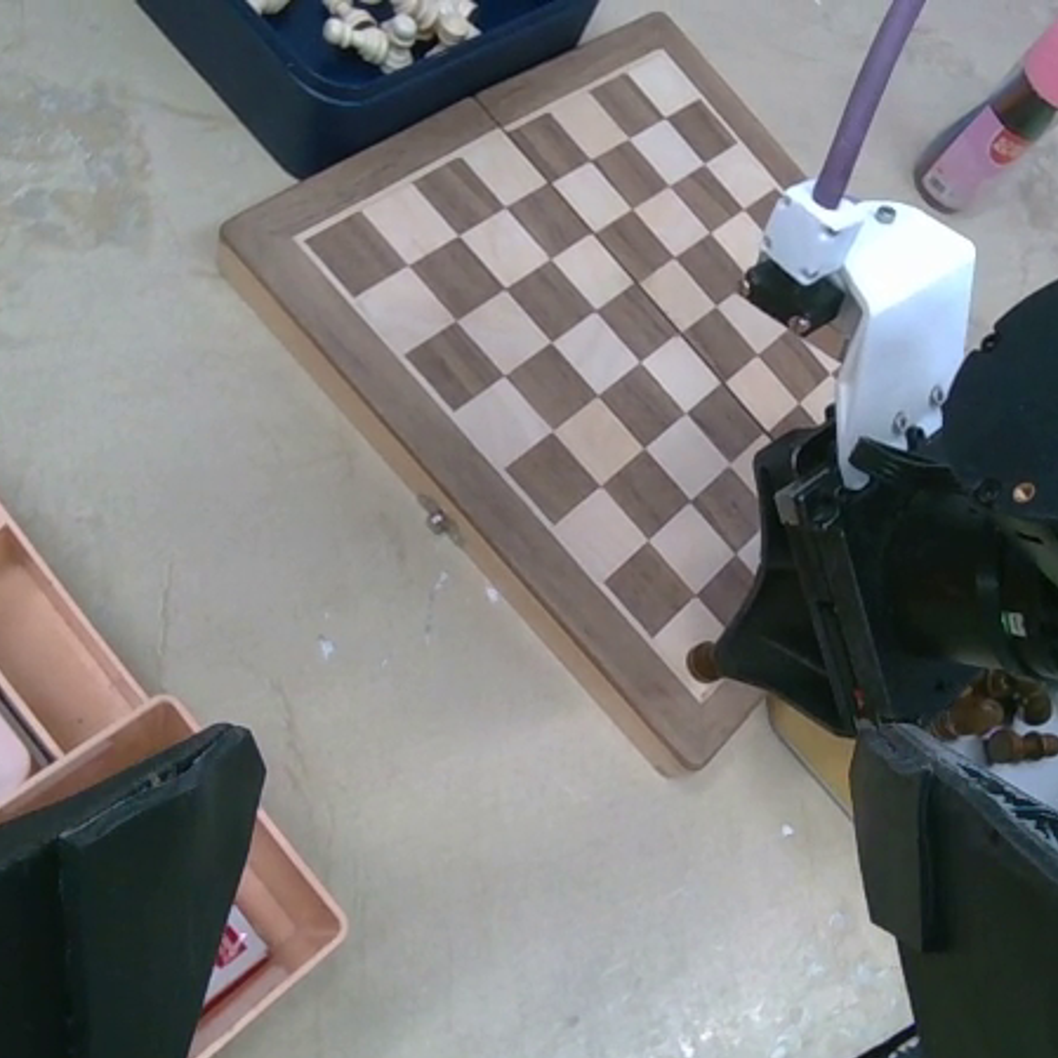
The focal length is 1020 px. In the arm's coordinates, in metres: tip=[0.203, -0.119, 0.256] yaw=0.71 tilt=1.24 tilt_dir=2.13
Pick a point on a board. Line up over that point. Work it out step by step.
Board: at (491, 276)
Where the gripper would land: (315, 881)
Gap right in the picture ≈ 0.043 m
Gap up in the picture ≈ 0.251 m
Picture right, in the arm's axes = (cos(yaw), sin(yaw)) = (cos(0.71), sin(0.71)) = (0.758, 0.652)
Picture up, in the arm's axes = (-sin(yaw), cos(yaw)) = (-0.652, 0.758)
Move = gap right × picture right + gap up × picture up = 0.043 × (0.758, 0.652) + 0.251 × (-0.652, 0.758) = (-0.131, 0.218) m
Goal = tip + move = (0.203, -0.119) + (-0.131, 0.218) = (0.072, 0.099) m
Length of the move = √((-0.131)² + 0.218²) = 0.254 m
Lined up before moving (within 0.02 m)? 0.254 ≥ 0.02, so no
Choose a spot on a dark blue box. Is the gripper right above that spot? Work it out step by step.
Dark blue box: at (316, 104)
Where the gripper would land: (315, 881)
Gap right in the picture ≈ -0.040 m
Gap up in the picture ≈ 0.293 m
Picture right, in the arm's axes = (cos(yaw), sin(yaw)) = (cos(0.71), sin(0.71)) = (0.758, 0.652)
Picture up, in the arm's axes = (-sin(yaw), cos(yaw)) = (-0.652, 0.758)
Move = gap right × picture right + gap up × picture up = -0.040 × (0.758, 0.652) + 0.293 × (-0.652, 0.758) = (-0.221, 0.196) m
Goal = tip + move = (0.203, -0.119) + (-0.221, 0.196) = (-0.018, 0.077) m
Length of the move = √((-0.221)² + 0.196²) = 0.295 m
Lined up (within 0.02 m)? 0.295 ≥ 0.02, so no
